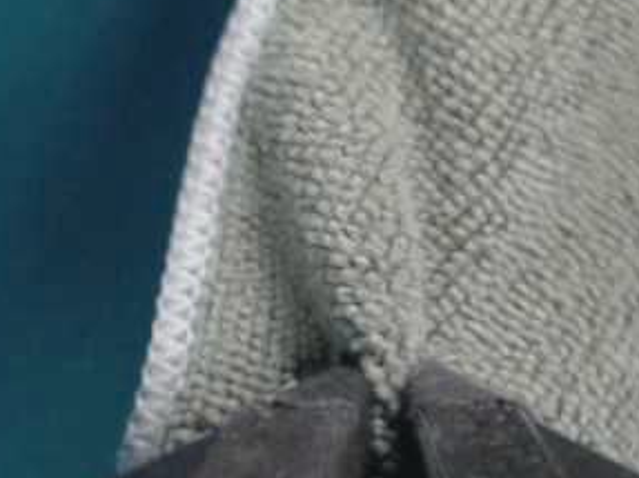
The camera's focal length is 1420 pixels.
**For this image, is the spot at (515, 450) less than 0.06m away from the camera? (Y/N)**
N.

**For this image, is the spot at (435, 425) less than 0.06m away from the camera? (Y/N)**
N.

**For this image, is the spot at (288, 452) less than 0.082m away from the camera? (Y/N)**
N.

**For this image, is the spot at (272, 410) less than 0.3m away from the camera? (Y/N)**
Y.

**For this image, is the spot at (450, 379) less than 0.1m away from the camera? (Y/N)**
N.

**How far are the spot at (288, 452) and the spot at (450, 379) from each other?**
Roughly 34mm.

